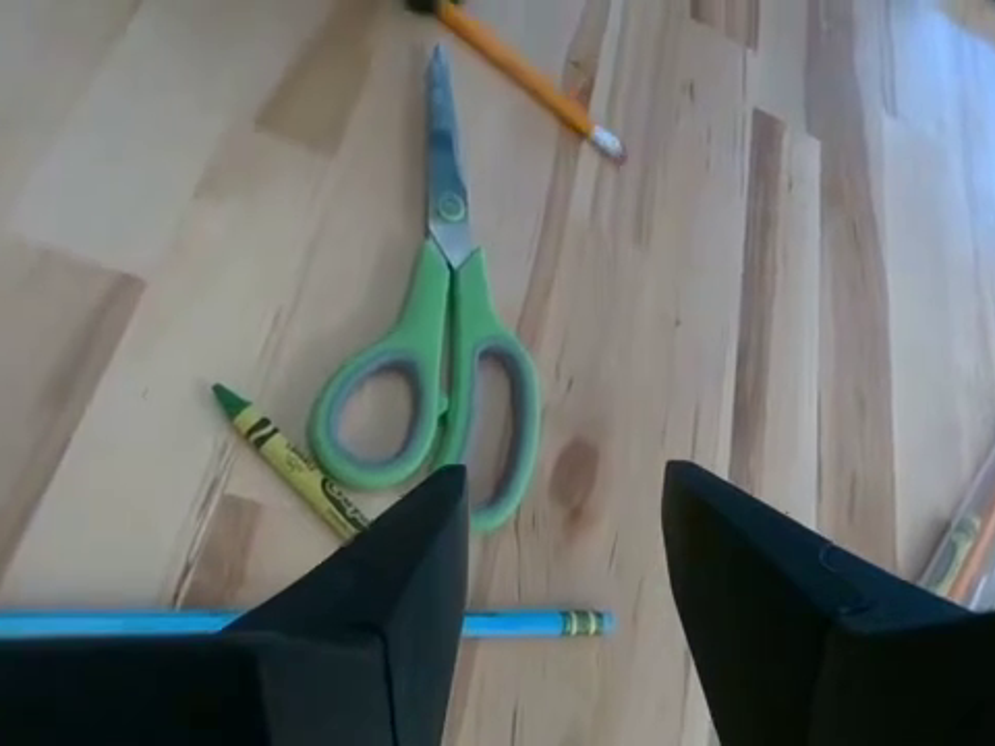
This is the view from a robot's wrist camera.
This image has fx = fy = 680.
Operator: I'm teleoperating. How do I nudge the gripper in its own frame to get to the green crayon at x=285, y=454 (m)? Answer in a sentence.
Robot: It's 0.076 m left, 0.038 m down and 0.084 m forward in the gripper's frame.
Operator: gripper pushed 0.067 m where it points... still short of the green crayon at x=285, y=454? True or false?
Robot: True.
